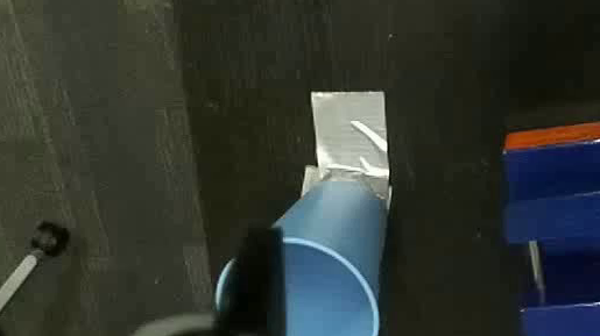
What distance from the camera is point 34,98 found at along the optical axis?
5.455ft

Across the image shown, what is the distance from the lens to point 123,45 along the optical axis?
5.149 feet

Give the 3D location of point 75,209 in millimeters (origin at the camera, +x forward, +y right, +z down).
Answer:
(1716, -435, 85)

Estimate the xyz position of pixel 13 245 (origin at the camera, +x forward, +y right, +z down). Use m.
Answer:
(1.789, -0.576, 0.161)

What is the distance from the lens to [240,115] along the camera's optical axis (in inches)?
23.36

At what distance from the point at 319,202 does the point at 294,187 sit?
0.203 feet

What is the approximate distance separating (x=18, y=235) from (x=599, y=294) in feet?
4.85

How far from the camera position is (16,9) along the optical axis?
161.3 centimetres

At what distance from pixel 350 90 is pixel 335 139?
0.04 meters

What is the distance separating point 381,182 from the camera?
574 millimetres

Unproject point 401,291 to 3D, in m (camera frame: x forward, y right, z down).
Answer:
(0.596, 0.072, 0.088)

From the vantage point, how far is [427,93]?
54.5 centimetres

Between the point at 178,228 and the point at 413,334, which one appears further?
the point at 178,228

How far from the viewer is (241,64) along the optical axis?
58.0cm

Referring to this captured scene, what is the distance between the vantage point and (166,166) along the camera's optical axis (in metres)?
1.62

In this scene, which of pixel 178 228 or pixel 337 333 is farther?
pixel 178 228

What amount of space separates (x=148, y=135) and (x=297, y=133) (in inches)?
41.98

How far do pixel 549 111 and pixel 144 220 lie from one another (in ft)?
4.08

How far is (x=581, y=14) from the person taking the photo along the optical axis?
1.648 feet

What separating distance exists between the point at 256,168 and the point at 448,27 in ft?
0.55
